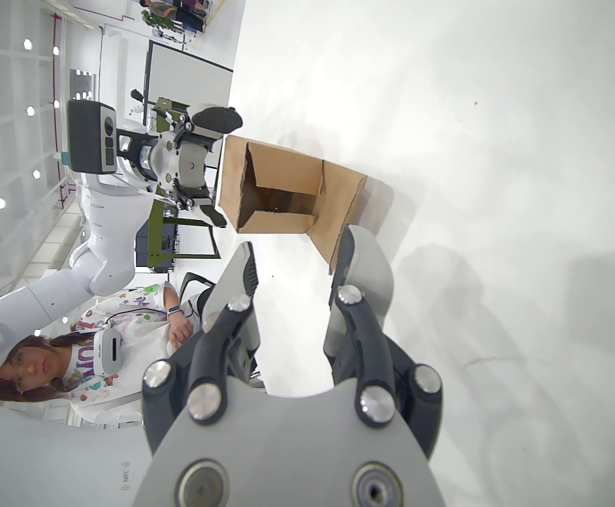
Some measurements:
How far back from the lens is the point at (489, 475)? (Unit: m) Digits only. 0.104
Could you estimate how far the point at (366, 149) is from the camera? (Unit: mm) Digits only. 187
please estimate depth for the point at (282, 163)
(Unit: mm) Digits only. 199
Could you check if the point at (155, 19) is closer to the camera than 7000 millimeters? yep
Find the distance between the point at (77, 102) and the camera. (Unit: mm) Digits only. 192
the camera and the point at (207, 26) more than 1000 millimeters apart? yep
